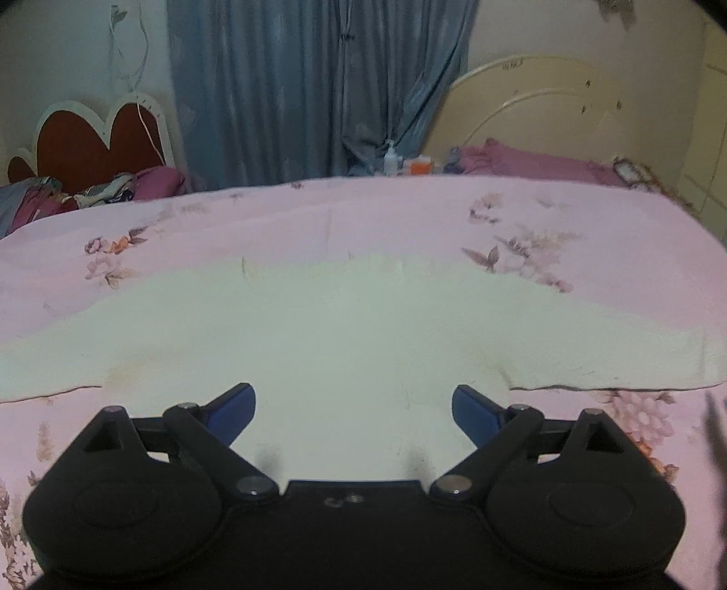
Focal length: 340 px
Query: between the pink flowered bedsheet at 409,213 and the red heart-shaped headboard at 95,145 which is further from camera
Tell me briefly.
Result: Looks like the red heart-shaped headboard.
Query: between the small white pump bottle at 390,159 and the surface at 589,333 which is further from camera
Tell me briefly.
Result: Looks like the small white pump bottle at 390,159.
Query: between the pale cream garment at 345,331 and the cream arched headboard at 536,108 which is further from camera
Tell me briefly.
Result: Looks like the cream arched headboard.
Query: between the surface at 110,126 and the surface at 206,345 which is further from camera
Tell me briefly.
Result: Looks like the surface at 110,126.
